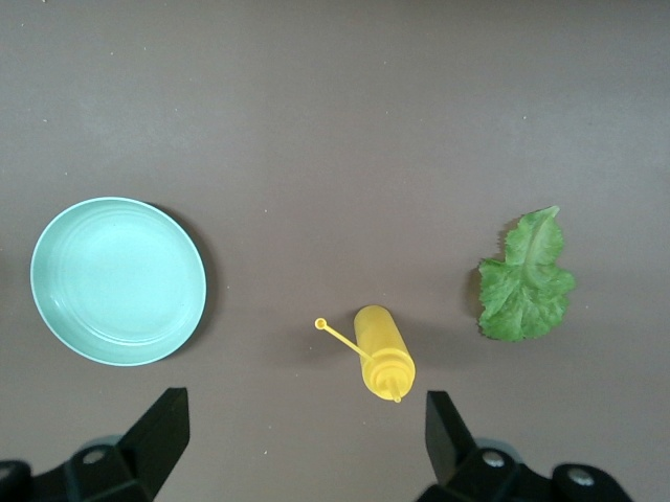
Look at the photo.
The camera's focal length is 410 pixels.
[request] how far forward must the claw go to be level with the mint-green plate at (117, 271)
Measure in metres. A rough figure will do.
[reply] Approx. 0.32 m.
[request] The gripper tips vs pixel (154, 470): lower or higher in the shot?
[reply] Higher.
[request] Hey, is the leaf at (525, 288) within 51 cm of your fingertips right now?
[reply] Yes.
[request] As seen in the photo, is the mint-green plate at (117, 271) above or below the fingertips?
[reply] Above.
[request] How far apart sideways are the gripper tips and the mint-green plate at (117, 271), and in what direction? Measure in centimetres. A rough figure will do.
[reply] Left: 25 cm.
